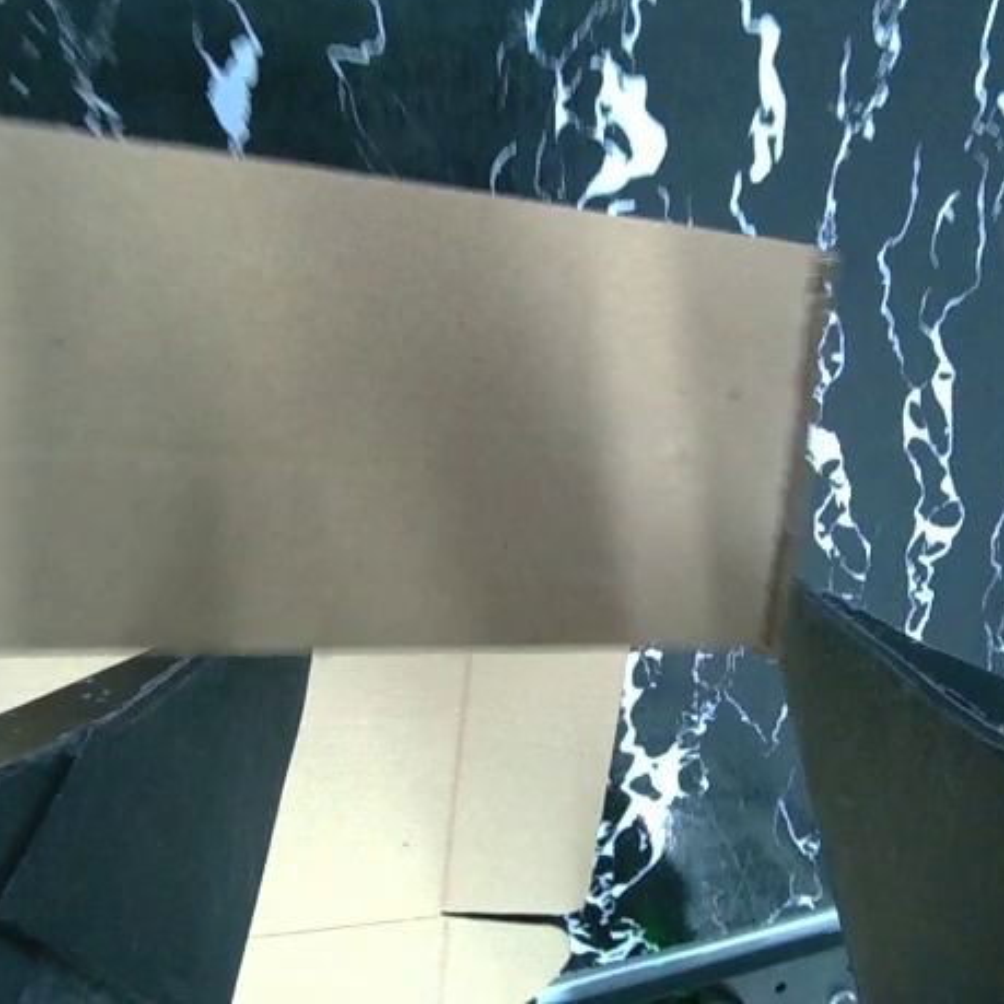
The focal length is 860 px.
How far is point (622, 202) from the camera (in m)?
0.294
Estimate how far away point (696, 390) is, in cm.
12.0
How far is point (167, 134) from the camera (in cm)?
24.9
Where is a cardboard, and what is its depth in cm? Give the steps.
Pixel: (189, 401)
Edge pixels: (333, 173), (333, 644)
Apparent size = 644 - 173 = 471 px
Actual size ≈ 6.0 cm
Depth = focal length × actual size / apparent size = 860 × 6.0 / 471 = 11.0 cm
